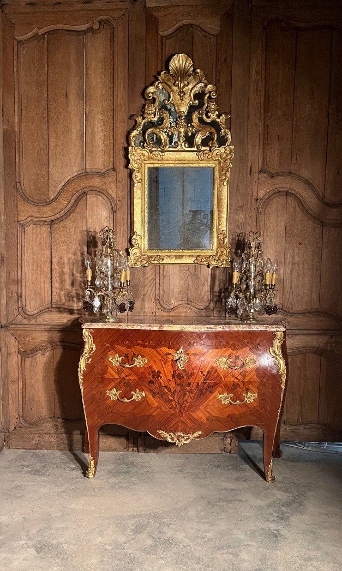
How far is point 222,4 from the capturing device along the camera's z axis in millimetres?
3117

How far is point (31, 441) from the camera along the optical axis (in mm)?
3369

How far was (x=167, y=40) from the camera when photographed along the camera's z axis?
316cm

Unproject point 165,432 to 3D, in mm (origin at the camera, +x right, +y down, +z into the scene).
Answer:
(-35, 892, 2797)

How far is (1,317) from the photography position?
3307mm

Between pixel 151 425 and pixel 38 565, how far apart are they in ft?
3.20

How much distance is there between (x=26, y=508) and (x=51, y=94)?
2653mm

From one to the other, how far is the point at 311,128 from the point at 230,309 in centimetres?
139

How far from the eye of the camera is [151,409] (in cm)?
279

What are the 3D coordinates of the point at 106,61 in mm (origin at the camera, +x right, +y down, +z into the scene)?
(-447, -1547, 3191)

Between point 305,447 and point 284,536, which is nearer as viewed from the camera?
point 284,536

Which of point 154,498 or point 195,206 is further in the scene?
point 195,206

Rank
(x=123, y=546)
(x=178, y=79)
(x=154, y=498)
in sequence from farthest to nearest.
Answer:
(x=178, y=79)
(x=154, y=498)
(x=123, y=546)

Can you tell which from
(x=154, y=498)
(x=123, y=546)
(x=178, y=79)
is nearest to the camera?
(x=123, y=546)

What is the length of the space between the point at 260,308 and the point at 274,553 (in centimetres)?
138

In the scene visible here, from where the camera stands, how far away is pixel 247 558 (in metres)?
2.10

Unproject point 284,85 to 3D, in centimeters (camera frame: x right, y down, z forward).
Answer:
(78, -138, 319)

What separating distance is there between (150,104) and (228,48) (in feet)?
2.12

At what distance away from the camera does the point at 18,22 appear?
3199 mm

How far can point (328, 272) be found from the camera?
3299 millimetres

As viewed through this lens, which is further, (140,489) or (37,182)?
(37,182)

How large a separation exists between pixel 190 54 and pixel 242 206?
1.09 meters

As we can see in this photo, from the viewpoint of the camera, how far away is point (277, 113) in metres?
3.21
